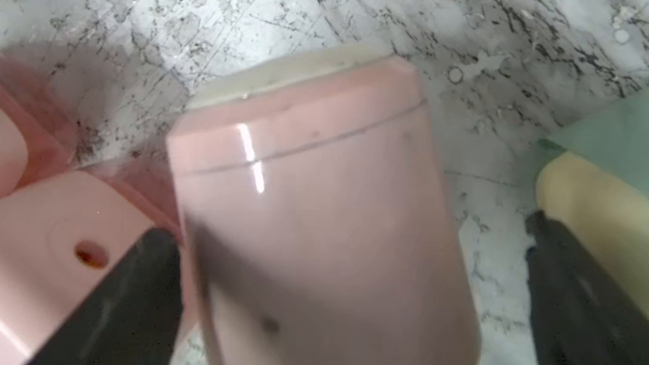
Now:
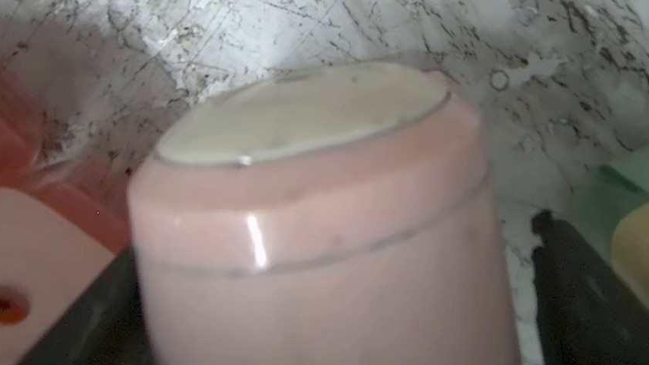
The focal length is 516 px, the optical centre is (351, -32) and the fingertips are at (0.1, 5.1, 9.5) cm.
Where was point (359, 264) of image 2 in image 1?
[331, 149]
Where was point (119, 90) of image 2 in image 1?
[141, 99]
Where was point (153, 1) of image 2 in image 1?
[169, 24]
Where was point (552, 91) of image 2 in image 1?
[499, 82]
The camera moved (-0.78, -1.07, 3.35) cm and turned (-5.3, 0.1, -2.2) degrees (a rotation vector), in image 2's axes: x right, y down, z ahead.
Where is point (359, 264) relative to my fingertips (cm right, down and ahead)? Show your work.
Match in image 1: (331, 149)
Lens distortion: small
Without the rotation = (331, 149) rotated by (5.3, -0.1, 2.2) degrees = (325, 96)
Parallax in y = 96 - 264 = -168 px
Pixels from centre = 96 - (-32) = 128 px
Depth = (focal length * move down - pixels from centre * move ahead) / parallax = (516 * (-1.07) - 128 * 3.35) / (-168) = (-552.12 - 428.8) / (-168) = -980.92 / (-168) = 5.8 cm
Right of the camera ≈ 0.1 cm
Down from the camera ≈ 3.1 cm
Offset = (right, down, depth) - fingertips = (0.1, 3.1, 5.8) - (0.1, 5.1, 9.5) = (0.0, -2.0, -3.7) cm
Would the fingertips close on that exact spot? no
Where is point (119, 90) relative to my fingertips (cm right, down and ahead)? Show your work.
Match in image 1: (141, 99)
Lens distortion: small
Without the rotation = (141, 99) rotated by (5.3, -0.1, 2.2) degrees = (140, 41)
Parallax in y = 41 - 90 = -49 px
Pixels from centre = 41 - (-32) = 73 px
Depth = (focal length * move down - pixels from centre * move ahead) / parallax = (516 * (-1.07) - 73 * 3.35) / (-49) = (-552.12 - 244.55) / (-49) = -796.67 / (-49) = 16.3 cm
Right of the camera ≈ -7.3 cm
Down from the camera ≈ 3.6 cm
Offset = (right, down, depth) - fingertips = (-7.3, 3.6, 16.3) - (0.1, 5.1, 9.5) = (-7.4, -1.5, 6.8) cm
Would the fingertips close on that exact spot? no
